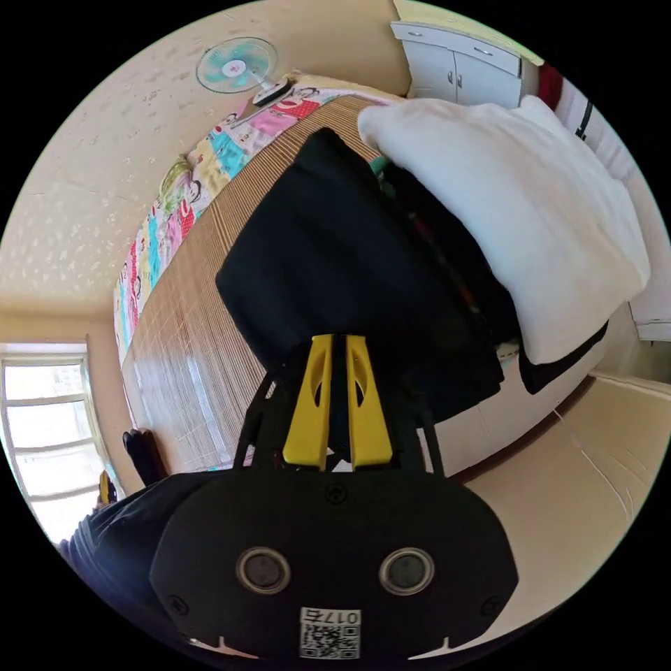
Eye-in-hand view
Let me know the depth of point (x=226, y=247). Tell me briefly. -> About 41.1cm from the camera.
